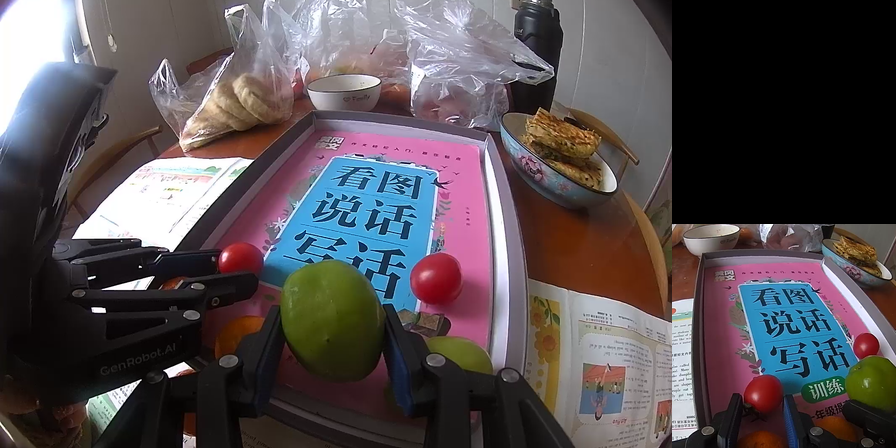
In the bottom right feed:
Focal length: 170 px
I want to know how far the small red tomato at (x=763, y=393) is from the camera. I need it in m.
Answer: I'd estimate 0.113 metres.
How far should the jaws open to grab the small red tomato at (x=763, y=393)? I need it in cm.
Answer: Maybe 2.7 centimetres.
